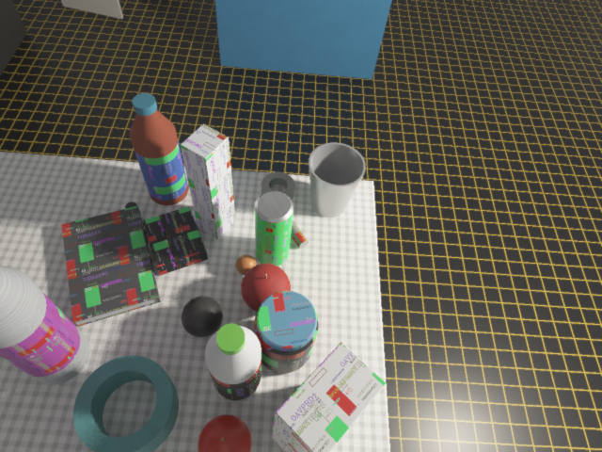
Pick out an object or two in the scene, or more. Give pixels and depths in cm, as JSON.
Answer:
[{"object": "ball", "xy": [245, 264], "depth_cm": 67.0}, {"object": "bottle", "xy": [234, 363], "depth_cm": 48.4}, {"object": "box", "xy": [325, 403], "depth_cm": 44.3}]

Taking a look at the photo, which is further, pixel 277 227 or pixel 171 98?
pixel 171 98

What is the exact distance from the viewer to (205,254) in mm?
689

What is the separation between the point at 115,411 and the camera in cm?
57.5

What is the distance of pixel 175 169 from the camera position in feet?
2.285

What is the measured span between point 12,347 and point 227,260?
0.310 metres

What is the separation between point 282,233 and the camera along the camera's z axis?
2.046 ft

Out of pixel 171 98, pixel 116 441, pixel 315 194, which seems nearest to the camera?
pixel 116 441

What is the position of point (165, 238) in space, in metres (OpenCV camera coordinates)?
(-0.209, 0.020, 0.689)

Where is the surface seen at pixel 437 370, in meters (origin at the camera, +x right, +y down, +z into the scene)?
(0.403, 0.425, 1.319)

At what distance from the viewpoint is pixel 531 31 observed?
232.2cm

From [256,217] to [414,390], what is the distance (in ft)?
2.992

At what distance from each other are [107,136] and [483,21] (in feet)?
6.377

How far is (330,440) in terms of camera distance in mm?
426

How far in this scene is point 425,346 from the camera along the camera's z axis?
4.452 feet

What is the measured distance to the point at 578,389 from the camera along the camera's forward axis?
4.330 ft

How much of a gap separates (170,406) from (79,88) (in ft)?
5.594

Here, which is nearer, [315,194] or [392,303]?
[315,194]
